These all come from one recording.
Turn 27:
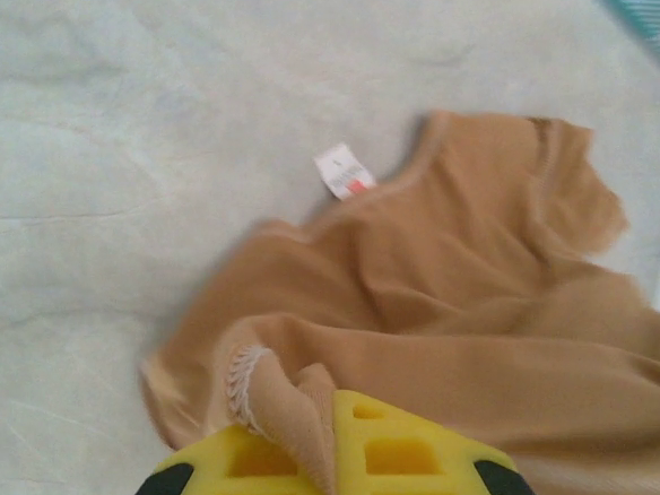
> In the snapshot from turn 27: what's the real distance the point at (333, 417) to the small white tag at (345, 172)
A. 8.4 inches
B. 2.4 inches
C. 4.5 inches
A.
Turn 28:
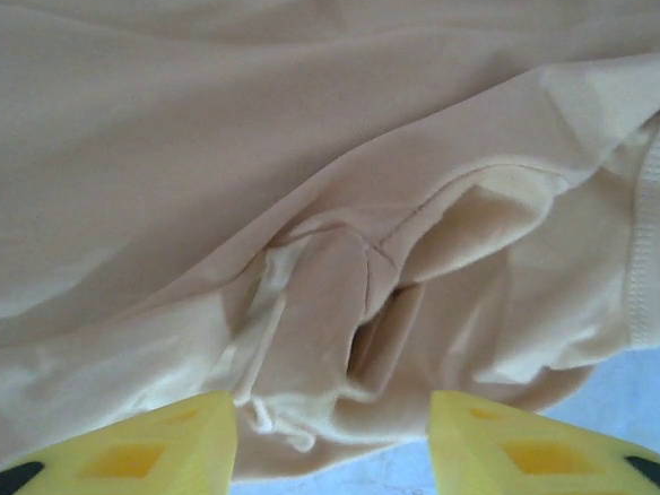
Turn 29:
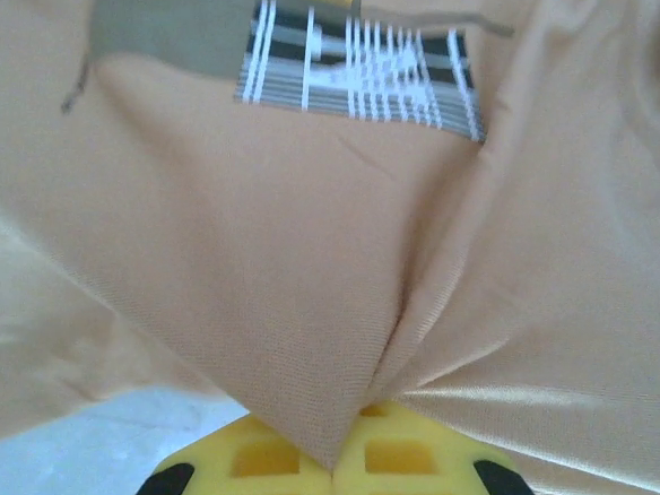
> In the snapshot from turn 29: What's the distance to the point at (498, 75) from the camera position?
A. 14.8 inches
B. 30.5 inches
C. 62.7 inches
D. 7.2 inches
D.
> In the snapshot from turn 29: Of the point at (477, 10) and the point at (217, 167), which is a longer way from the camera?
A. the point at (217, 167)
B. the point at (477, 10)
B.
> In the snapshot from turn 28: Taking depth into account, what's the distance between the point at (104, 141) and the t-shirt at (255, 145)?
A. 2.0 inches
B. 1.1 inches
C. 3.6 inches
A.
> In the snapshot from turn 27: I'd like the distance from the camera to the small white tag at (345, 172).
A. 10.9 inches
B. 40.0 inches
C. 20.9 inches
A.
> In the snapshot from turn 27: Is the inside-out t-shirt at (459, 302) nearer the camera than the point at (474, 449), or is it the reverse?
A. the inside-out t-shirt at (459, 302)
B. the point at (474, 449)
B.
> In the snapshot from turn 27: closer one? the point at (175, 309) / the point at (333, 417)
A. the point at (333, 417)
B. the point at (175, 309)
A.
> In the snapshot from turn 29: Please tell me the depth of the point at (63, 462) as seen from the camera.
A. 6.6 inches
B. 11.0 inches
A.
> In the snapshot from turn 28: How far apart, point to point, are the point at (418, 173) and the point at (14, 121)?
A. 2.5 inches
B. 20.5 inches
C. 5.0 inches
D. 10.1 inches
C.
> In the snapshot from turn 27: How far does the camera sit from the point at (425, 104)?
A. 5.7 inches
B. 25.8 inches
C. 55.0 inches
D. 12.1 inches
D.
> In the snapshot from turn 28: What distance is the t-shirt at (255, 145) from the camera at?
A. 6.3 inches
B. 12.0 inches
A.
